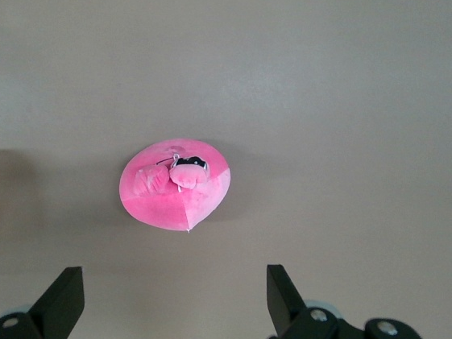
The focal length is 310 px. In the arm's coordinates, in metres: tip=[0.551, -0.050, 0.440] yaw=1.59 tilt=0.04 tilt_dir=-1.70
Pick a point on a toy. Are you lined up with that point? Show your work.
Toy: pixel (175, 181)
Where the gripper would land: (194, 180)
Error right in the picture: about -0.027 m
Error up in the picture: about -0.003 m
Picture right, in the arm's axes = (cos(yaw), sin(yaw)) = (cos(1.59), sin(1.59)) = (-0.019, 1.000)
Picture up, in the arm's axes = (-sin(yaw), cos(yaw)) = (-1.000, -0.019)
Move = error right * picture right + error up * picture up = -0.027 * (-0.019, 1.000) + (-0.003) * (-1.000, -0.019) = (0.004, -0.027) m
New position = tip + move = (0.551, -0.050) + (0.004, -0.027) = (0.555, -0.077) m
Distance to move = sqrt(0.004^2 + (-0.027)^2) = 0.027 m
Lined up (within 0.02 m)? 0.027 >= 0.02, so no
